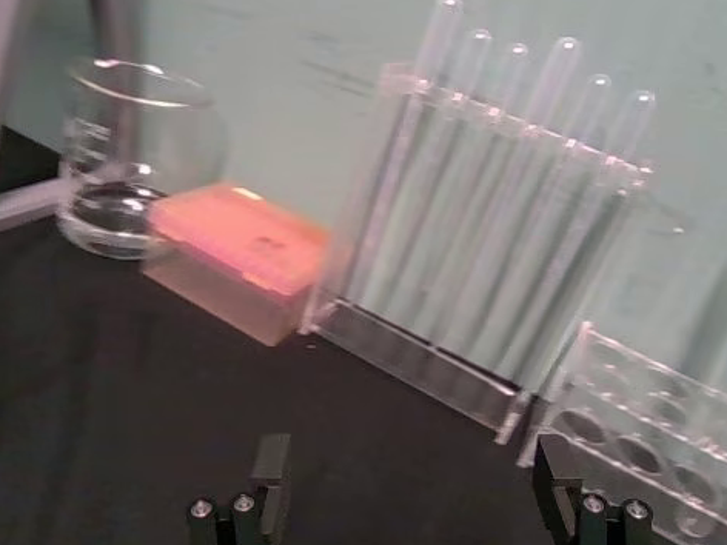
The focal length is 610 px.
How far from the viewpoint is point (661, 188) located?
36.2 centimetres

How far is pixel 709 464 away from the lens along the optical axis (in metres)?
0.381

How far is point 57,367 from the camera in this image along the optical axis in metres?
0.328

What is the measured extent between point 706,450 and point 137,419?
0.337 m

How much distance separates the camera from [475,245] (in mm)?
419

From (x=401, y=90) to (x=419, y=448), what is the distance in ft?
0.706

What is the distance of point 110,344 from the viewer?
355mm

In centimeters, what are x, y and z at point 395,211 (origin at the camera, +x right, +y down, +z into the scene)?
(2.3, -4.4, 43.4)

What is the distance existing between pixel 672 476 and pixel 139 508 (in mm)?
302

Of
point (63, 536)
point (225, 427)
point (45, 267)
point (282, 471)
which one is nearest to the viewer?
point (282, 471)

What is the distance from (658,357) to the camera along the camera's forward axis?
0.398 metres

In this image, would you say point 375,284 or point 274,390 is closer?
point 274,390

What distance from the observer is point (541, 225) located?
39.4 centimetres

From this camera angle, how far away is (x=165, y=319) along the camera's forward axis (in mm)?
390

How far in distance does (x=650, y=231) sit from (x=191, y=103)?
0.322m

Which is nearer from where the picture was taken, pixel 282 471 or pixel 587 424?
pixel 282 471

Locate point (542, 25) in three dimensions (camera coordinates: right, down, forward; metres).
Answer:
(0.108, -0.149, 0.357)

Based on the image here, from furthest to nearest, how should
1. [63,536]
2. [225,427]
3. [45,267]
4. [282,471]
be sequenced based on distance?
[45,267] → [225,427] → [63,536] → [282,471]

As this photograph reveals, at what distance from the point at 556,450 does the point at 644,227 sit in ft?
0.868

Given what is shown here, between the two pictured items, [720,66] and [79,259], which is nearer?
[720,66]

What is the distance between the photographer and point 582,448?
1.177ft

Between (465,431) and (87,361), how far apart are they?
226mm

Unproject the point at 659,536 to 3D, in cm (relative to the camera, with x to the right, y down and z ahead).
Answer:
(17.2, 15.3, 34.5)
